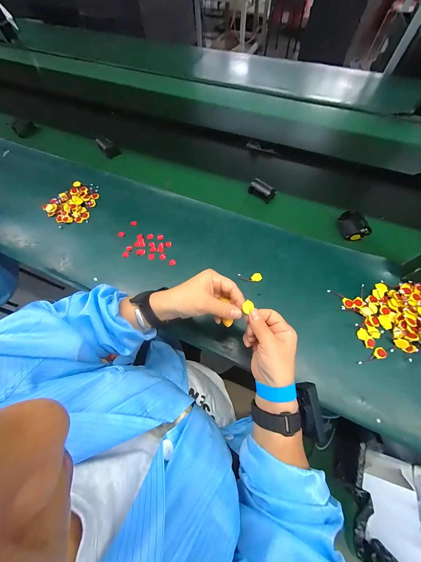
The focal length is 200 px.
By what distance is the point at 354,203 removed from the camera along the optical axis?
1.982 feet

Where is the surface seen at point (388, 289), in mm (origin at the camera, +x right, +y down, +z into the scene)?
(393, 18, 447)

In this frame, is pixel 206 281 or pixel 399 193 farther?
pixel 399 193

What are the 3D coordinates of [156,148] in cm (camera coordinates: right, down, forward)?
(-20.8, -51.1, 78.3)

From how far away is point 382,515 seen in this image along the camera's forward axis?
16.48 inches

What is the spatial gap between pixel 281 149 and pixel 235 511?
846mm

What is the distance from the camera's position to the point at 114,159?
2.314ft

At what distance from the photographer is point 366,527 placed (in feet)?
1.340

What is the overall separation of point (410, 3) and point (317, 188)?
5.097ft

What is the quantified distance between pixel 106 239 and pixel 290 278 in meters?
0.487

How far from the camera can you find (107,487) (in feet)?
0.611

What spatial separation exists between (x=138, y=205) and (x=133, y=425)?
1.794 feet

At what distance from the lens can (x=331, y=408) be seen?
0.363 metres

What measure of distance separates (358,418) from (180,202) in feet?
2.037

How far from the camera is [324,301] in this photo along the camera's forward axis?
44.7cm

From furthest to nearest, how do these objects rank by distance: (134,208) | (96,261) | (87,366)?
(134,208)
(96,261)
(87,366)

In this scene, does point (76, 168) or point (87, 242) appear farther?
point (76, 168)

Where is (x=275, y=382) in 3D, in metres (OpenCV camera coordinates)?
(0.086, 0.134, 0.268)

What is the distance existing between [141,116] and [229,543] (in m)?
1.187

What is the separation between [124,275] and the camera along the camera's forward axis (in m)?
0.499

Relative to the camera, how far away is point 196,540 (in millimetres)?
180

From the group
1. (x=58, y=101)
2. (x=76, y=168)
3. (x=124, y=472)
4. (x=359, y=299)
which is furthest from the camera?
(x=58, y=101)

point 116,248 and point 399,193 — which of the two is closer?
point 116,248
